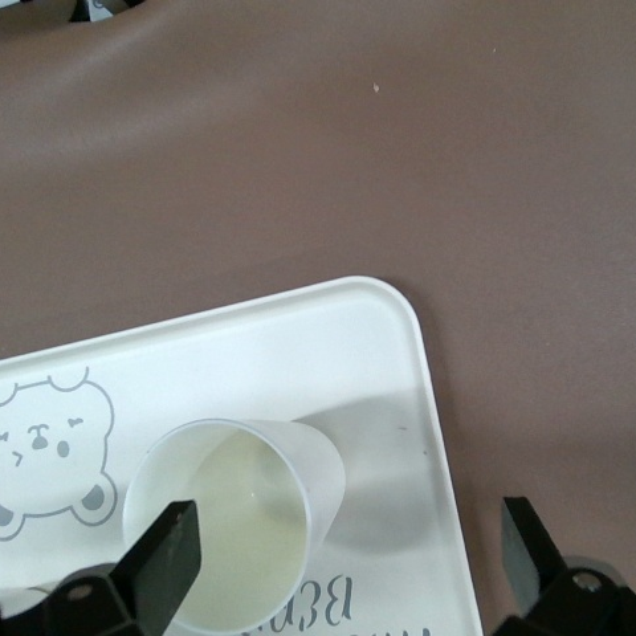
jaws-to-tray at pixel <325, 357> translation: 2 centimetres to the left, 3 centimetres up, 11 centimetres forward.
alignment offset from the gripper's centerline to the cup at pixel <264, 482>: 5 centimetres to the left, 4 centimetres down.
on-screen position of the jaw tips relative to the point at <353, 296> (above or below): Below.
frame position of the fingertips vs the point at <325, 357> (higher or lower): Lower.
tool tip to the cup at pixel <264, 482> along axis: 10 centimetres.
